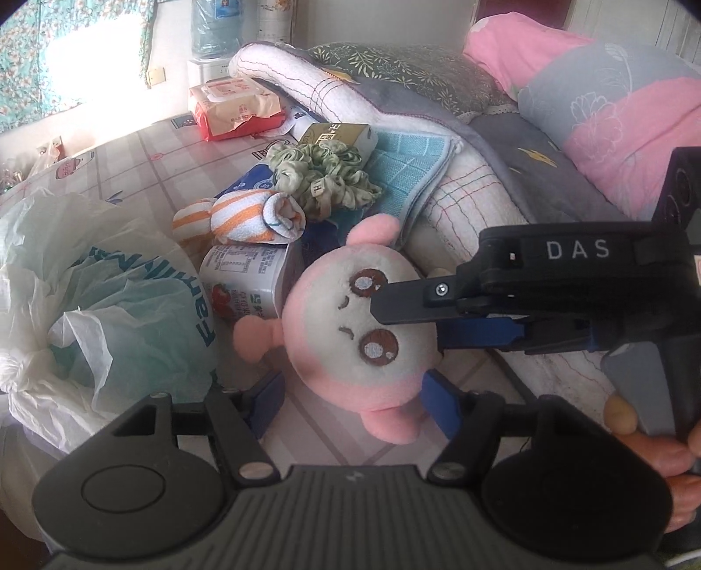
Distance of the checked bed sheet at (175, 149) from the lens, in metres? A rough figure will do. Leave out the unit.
0.37
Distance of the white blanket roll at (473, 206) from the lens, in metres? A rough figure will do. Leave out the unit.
0.26
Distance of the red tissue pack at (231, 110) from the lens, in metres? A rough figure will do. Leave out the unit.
0.35
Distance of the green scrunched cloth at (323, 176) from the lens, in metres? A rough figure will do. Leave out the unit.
0.23
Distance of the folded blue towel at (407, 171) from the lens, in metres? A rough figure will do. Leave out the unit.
0.27
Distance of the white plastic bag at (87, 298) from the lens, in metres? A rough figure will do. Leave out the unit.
0.12
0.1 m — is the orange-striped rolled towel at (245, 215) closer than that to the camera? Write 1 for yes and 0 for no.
0
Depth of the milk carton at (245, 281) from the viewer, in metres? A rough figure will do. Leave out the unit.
0.19
